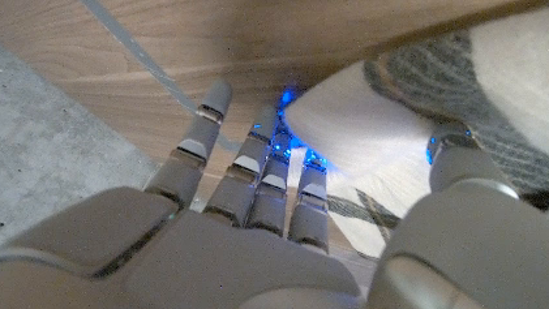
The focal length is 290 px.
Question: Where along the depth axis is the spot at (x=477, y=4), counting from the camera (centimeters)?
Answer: 8.8 cm

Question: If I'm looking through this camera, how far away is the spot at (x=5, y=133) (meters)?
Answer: 0.343 m

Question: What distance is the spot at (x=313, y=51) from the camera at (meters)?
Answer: 0.134 m

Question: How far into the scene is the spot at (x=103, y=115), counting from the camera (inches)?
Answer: 15.1 in

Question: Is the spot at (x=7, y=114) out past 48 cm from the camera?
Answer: no

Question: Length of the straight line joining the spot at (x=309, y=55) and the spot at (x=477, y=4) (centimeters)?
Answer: 6.8 cm

